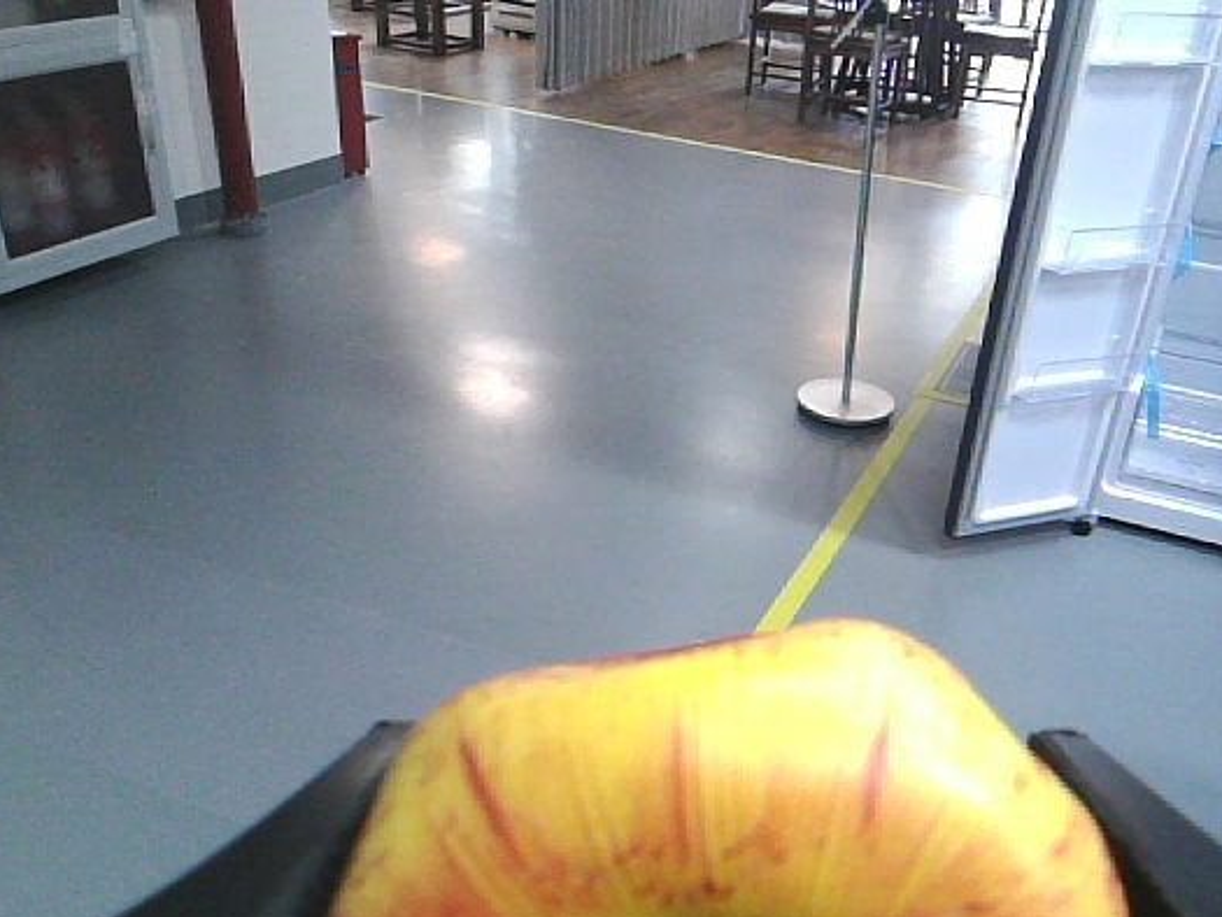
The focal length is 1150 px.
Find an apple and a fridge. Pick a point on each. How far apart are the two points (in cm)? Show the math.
Apple: pixel (762, 873), depth: about 8.4 cm
Fridge: pixel (1216, 140), depth: about 241.9 cm
Gap across the image: about 130.2 cm
Depth gap = 241.9 - 8.4 = 233.5 cm
Total distance = sqrt(gap across the image^2 + depth gap^2) = sqrt(130.2^2 + 233.5^2) = 267.3 cm
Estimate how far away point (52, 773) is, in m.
1.79
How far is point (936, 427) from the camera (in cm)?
312.0
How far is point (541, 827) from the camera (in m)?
0.09
